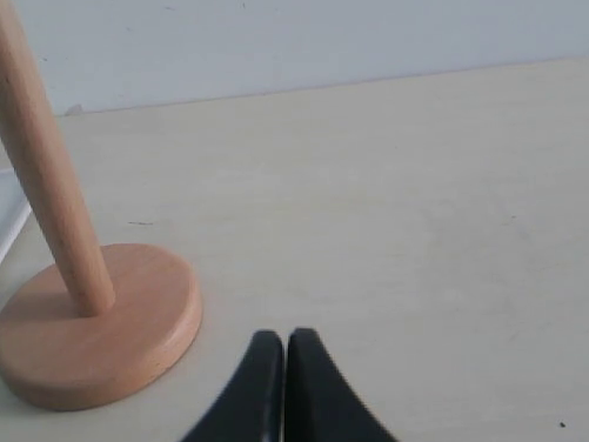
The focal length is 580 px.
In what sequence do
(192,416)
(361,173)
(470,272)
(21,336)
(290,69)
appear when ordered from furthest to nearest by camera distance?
1. (290,69)
2. (361,173)
3. (470,272)
4. (21,336)
5. (192,416)

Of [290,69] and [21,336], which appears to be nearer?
[21,336]

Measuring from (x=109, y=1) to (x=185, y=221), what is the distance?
0.920ft

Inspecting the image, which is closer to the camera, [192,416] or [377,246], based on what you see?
[192,416]

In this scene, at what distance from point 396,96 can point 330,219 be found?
23.3 cm

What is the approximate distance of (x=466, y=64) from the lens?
660mm

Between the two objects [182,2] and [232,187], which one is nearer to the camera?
[232,187]

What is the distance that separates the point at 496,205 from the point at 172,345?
26.7cm

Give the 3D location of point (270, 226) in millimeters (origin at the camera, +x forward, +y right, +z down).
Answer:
(456, -19, 4)

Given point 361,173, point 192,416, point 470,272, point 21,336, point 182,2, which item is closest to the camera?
point 192,416

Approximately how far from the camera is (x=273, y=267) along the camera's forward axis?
1.360ft

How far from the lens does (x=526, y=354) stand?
332mm

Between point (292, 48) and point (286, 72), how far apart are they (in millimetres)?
28

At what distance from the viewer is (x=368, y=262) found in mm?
409

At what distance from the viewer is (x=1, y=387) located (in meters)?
0.347

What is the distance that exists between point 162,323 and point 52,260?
0.148m

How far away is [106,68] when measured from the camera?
645mm

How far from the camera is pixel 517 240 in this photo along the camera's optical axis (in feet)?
1.359

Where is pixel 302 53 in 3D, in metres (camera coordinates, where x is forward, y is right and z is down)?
(0.643, 0.009, -0.186)

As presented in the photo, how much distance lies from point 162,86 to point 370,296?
39.9 cm

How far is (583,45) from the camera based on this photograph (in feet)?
2.140

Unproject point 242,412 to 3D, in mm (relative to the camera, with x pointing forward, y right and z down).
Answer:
(84, -7, 28)

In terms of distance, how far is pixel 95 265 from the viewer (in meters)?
0.343
